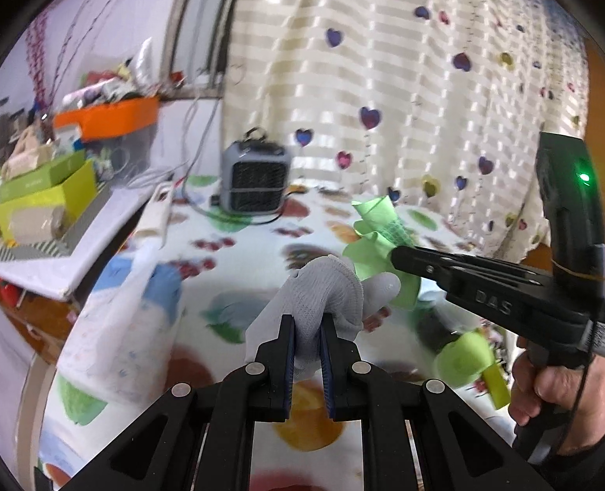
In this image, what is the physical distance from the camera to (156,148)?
56.7cm

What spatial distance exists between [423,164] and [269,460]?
767 mm

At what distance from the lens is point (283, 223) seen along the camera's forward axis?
434 mm

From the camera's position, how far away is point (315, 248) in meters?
0.39

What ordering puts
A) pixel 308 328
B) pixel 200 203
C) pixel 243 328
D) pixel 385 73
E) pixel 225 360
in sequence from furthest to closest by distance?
1. pixel 385 73
2. pixel 200 203
3. pixel 243 328
4. pixel 225 360
5. pixel 308 328

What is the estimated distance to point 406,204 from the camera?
65.9 centimetres

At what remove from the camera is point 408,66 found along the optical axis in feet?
1.45

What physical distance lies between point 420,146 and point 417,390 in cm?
69.3

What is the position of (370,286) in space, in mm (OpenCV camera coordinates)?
(40, 23, 135)

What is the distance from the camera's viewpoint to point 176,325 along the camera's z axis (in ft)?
0.69

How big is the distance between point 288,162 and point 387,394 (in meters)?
0.38

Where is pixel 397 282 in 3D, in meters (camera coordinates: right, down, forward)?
(0.056, 0.022, 0.134)

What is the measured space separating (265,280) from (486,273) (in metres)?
0.26

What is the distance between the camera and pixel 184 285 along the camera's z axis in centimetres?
27.4

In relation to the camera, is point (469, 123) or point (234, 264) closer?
point (234, 264)

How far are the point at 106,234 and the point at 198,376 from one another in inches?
12.49

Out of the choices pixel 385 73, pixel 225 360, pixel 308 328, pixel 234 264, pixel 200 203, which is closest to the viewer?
pixel 308 328

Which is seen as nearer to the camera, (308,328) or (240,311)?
(308,328)

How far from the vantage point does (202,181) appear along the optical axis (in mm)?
526

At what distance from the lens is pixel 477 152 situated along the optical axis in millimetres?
611

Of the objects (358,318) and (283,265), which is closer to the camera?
(358,318)

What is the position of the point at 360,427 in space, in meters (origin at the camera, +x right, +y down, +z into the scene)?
(0.054, 0.168, 0.172)

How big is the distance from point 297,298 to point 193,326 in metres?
0.17
